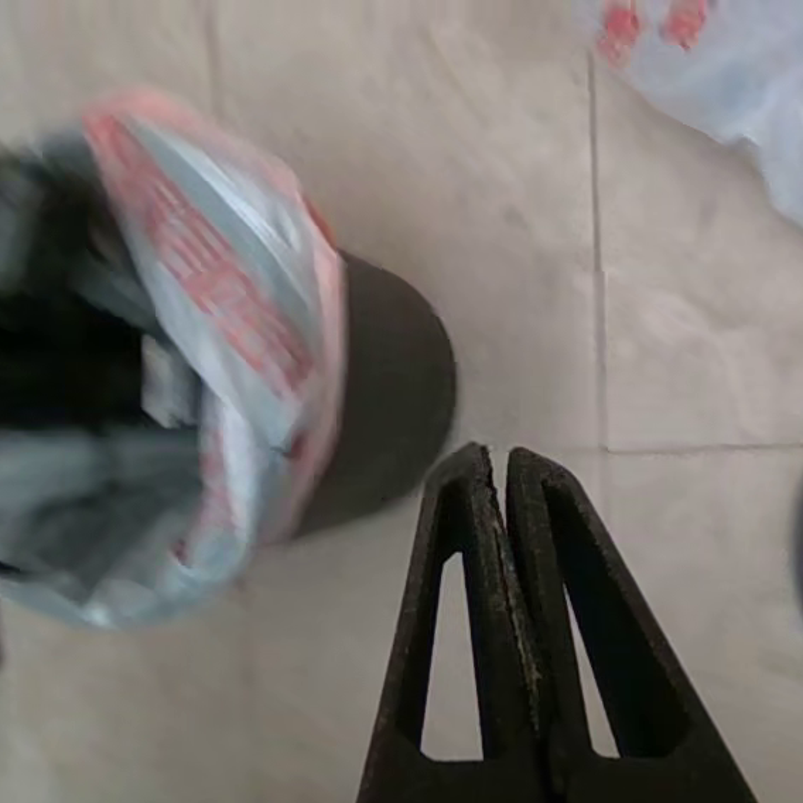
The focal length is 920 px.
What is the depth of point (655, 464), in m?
0.604
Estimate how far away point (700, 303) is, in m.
0.580
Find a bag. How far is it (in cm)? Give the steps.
Location: (109, 525)
Endpoints: (35, 606), (261, 153)
Size in the image = sqrt((261 - 35)^2 + (606 - 153)^2) = 506 px
Physical size: about 26.2 cm
Depth = focal length * physical size / size in the image = 920 * 26.2 / 506 = 47.6 cm
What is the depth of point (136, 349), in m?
0.464
